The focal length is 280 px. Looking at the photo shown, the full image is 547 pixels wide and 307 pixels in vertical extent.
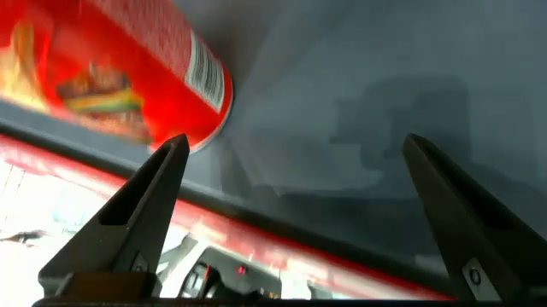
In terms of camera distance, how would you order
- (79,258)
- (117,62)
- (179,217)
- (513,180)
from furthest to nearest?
(179,217) → (513,180) → (117,62) → (79,258)

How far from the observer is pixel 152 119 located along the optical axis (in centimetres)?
11.8

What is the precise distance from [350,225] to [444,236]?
45 millimetres

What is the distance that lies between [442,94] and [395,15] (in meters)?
0.050

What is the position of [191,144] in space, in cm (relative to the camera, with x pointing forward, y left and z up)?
(15.1, 4.3, 0.5)

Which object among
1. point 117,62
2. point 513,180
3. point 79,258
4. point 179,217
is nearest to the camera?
point 79,258

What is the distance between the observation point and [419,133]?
0.134 metres

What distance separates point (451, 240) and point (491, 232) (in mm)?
16

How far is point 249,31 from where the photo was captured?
0.549ft

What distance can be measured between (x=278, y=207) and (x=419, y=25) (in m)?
0.119

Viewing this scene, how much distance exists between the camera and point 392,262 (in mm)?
127

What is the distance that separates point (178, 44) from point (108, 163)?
10.7 cm

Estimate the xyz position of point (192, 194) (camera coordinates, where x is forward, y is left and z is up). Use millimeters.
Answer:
(162, 45, -23)

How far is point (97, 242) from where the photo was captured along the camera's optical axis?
7.3 cm

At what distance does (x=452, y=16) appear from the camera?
0.143m

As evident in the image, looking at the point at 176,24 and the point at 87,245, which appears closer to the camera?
the point at 87,245

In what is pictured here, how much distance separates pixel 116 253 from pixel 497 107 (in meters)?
0.160

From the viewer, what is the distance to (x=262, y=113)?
0.503 ft

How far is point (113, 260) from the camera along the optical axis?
6.8 cm

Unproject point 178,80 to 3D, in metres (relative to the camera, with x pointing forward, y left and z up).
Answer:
(0.115, 0.038, 0.030)

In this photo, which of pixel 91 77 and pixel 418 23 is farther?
pixel 418 23

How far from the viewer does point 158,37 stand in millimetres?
99

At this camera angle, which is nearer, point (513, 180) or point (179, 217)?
point (513, 180)
